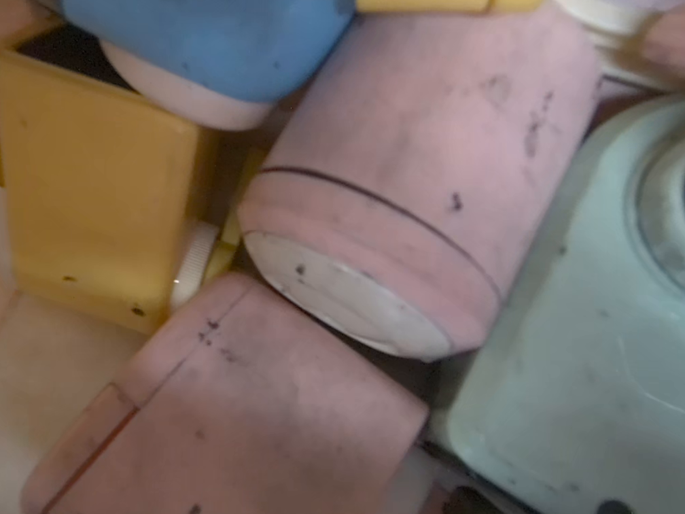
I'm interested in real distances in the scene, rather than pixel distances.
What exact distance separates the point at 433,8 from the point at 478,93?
1.6cm

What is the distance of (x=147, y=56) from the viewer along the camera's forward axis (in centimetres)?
8.6

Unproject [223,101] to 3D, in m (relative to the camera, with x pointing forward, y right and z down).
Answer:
(0.093, -0.025, -0.031)

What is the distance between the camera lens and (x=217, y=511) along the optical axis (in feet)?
0.281

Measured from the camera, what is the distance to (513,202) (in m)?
0.091

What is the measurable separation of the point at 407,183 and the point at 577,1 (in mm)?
57

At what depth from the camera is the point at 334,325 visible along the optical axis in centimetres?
10.3

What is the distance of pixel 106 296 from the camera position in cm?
12.6

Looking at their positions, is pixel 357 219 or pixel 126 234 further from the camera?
pixel 126 234

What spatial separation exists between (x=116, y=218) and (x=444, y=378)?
87 mm

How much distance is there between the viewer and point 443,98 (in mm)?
87

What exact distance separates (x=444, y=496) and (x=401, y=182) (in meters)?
0.063

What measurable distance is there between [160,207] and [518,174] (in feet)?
0.255

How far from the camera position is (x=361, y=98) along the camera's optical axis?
88 mm

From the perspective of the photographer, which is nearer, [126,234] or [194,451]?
[194,451]

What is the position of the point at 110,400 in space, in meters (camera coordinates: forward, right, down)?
(0.089, -0.049, 0.029)

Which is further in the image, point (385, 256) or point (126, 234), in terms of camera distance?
point (126, 234)

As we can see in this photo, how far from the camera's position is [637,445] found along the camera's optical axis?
0.313 ft

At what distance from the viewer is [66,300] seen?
0.417ft

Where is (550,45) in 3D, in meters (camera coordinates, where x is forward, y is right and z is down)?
(0.093, 0.034, -0.034)
